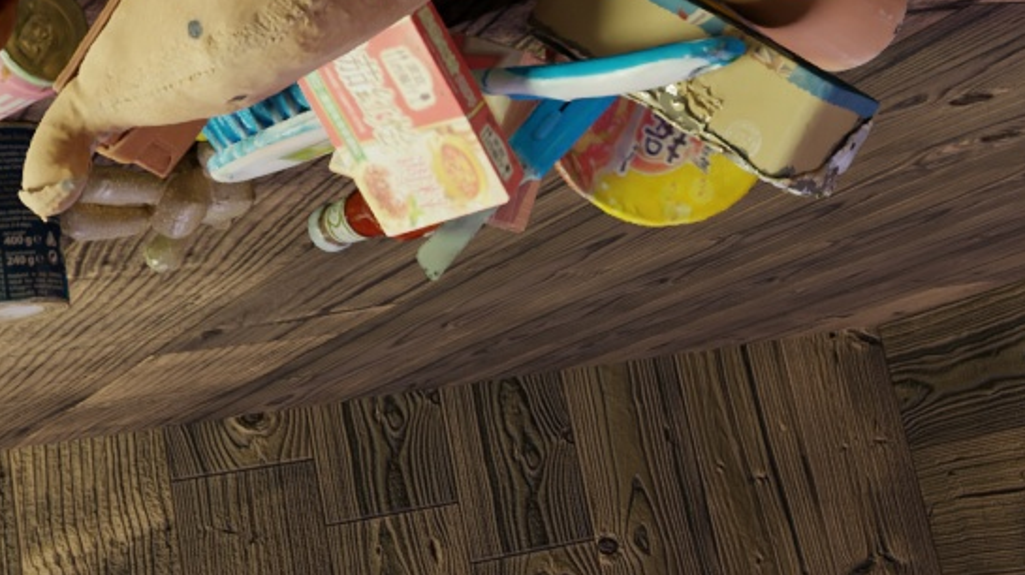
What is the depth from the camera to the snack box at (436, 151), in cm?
95.1
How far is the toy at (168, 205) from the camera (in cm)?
110.8
